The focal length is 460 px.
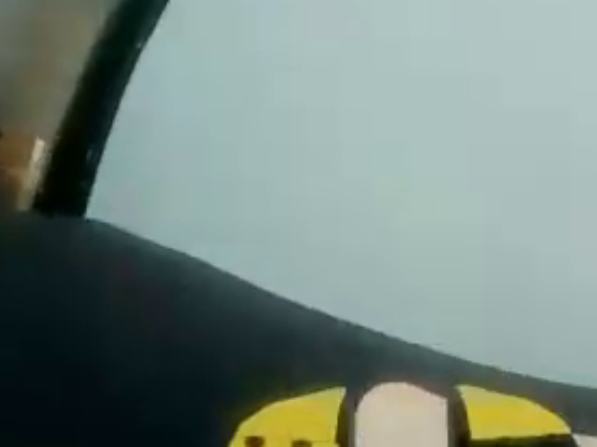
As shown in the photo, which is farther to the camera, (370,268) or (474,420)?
(370,268)

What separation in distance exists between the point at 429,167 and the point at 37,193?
0.566 metres

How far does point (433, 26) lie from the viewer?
575 millimetres

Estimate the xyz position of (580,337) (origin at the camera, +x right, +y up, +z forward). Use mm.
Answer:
(386, -171, 542)

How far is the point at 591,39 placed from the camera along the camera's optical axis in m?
0.532

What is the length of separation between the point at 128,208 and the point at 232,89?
230 mm

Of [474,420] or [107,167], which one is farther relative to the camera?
[107,167]

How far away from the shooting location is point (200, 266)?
1.951ft

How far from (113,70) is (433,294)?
56.3cm

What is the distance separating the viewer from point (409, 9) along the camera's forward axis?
58.1 cm

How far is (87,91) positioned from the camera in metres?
0.613

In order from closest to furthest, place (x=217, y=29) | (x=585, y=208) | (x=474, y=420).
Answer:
1. (x=474, y=420)
2. (x=585, y=208)
3. (x=217, y=29)

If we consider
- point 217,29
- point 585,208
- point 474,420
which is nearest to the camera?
point 474,420

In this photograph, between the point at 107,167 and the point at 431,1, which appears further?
the point at 107,167

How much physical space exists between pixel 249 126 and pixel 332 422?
0.554m

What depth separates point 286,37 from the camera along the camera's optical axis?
0.609 metres

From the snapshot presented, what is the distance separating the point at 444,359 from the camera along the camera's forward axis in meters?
0.526

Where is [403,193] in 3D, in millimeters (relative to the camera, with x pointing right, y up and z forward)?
(136, 39, 584)

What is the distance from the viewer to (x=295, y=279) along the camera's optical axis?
610 mm

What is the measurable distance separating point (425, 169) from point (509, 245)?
153mm

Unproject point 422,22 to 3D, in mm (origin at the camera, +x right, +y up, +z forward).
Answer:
(164, 281, 578)

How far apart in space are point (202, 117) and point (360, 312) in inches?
13.53

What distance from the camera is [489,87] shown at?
1.844 ft
